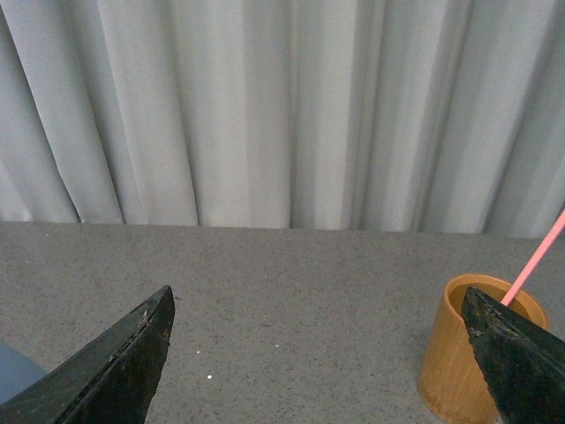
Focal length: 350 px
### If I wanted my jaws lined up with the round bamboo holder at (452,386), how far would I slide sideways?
0.148 meters to the right

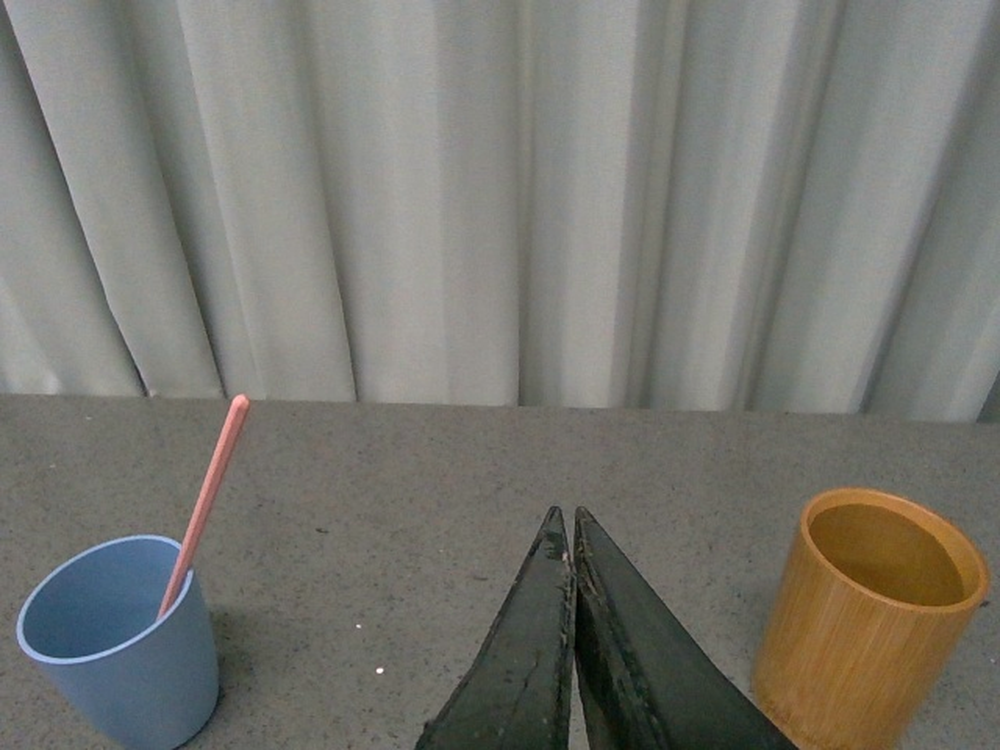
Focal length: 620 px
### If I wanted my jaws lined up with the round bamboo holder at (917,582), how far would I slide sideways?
0.214 meters to the right

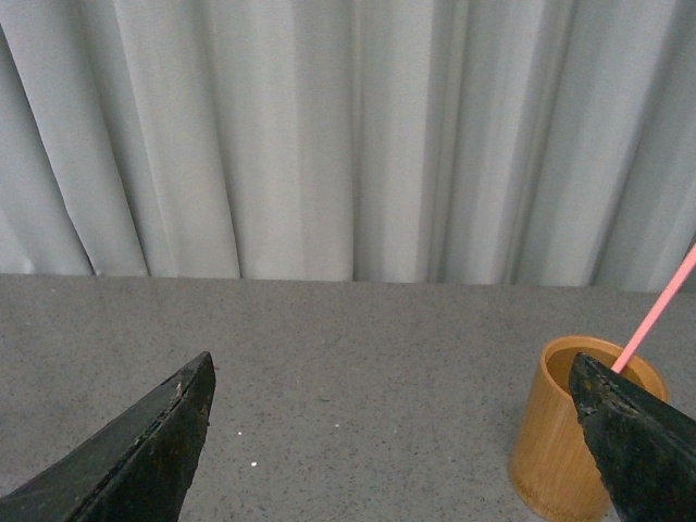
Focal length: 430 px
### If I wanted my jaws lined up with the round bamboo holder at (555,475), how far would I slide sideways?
0.147 meters to the right

